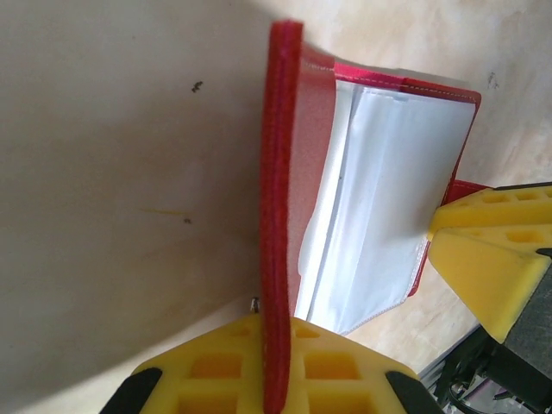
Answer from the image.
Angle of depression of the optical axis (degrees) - 45 deg
